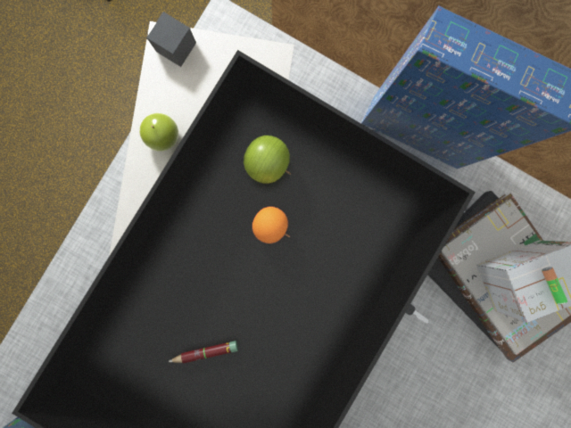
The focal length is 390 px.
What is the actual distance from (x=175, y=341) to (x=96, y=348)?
0.13m

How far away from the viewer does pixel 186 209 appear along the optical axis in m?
0.67

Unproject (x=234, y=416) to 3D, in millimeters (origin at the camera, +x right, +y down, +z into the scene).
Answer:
(-86, 342, 660)

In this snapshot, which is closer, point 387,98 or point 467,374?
point 387,98

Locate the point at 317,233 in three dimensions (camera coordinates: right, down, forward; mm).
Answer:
(55, 33, 674)

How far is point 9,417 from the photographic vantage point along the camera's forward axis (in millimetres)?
658

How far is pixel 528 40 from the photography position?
2.248ft

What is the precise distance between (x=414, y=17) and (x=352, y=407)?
74.9 cm

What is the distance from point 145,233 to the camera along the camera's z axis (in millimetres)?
626

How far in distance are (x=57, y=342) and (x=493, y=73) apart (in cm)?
64.0

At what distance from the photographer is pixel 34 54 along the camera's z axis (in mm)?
1435

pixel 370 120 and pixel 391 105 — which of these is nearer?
pixel 391 105

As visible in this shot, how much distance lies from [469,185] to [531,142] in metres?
0.21

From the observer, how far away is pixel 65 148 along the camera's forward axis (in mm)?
1424

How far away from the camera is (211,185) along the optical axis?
674 millimetres

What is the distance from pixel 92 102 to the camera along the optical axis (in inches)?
56.37

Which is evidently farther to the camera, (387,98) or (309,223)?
(309,223)

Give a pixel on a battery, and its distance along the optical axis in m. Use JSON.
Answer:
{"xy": [554, 285], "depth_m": 0.534}

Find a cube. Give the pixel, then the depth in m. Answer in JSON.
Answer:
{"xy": [171, 39], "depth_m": 0.634}

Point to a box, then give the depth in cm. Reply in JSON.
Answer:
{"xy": [470, 94], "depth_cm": 43.9}
